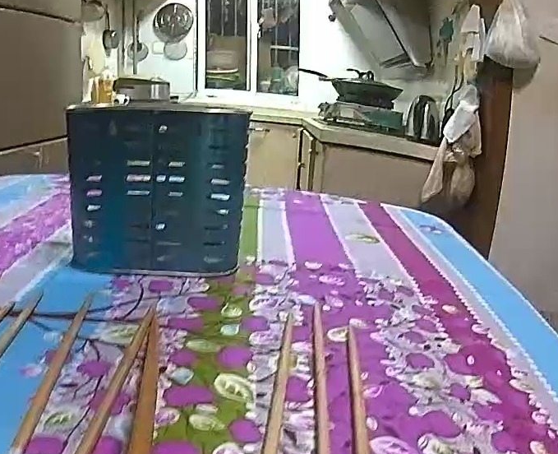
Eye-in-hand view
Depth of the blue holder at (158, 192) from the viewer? 398 mm
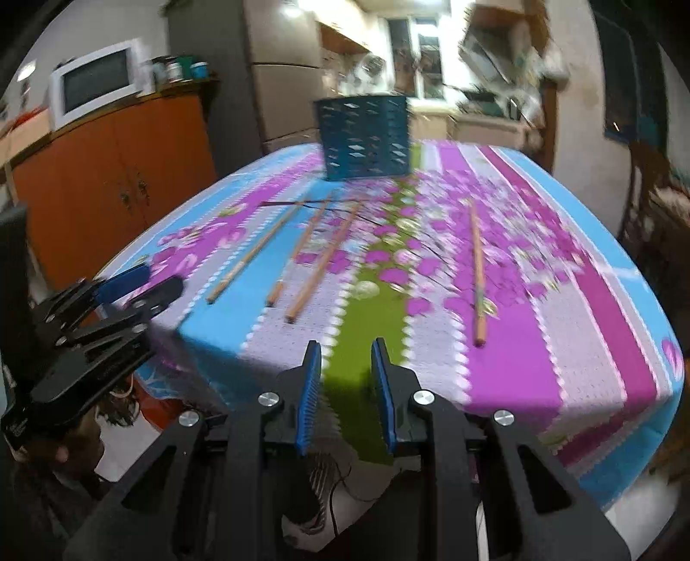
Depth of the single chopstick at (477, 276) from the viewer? 186 mm
